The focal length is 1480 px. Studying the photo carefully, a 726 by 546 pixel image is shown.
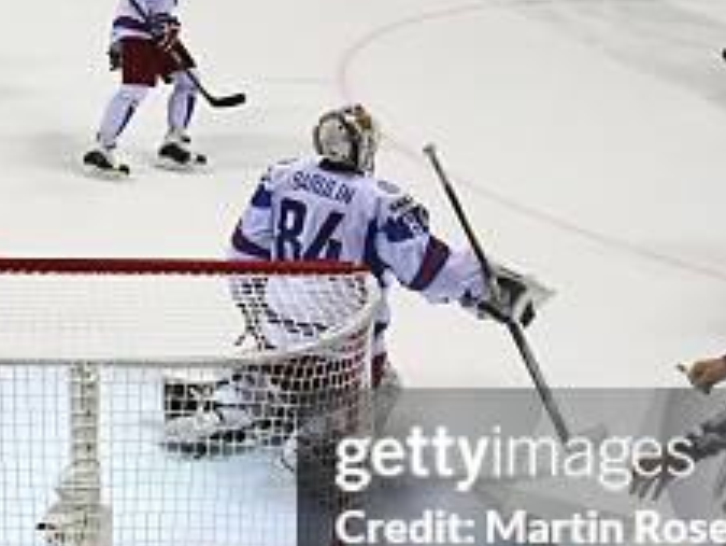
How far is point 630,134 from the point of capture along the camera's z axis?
878 cm

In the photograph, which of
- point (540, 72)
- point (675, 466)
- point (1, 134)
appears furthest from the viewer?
point (540, 72)

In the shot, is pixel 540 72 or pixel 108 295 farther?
pixel 540 72

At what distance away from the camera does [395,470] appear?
3.60 meters

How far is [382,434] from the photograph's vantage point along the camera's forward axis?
4422 millimetres

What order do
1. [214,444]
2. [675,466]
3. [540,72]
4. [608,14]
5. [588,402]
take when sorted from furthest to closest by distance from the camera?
[608,14] > [540,72] > [588,402] > [214,444] > [675,466]

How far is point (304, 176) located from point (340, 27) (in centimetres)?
672

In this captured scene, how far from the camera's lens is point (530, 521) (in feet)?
13.5

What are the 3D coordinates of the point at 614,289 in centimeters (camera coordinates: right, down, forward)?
(103, 7, 643)

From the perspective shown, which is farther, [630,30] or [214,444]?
[630,30]

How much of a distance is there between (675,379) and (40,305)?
2.34m

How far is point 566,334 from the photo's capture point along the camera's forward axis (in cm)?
591

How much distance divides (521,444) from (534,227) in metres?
3.18

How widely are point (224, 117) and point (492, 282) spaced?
4.70m

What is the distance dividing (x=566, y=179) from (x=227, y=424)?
14.4ft

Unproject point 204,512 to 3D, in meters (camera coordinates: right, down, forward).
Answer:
(-0.45, 0.68, 4.22)

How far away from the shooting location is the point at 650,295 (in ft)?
21.0

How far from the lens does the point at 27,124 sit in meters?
8.15

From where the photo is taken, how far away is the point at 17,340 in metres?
4.88

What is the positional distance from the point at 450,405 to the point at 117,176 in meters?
2.75

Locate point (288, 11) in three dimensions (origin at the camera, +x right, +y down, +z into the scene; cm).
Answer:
(-56, -197, 1121)

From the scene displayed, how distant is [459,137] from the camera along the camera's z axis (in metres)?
8.39

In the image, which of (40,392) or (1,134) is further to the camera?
(1,134)
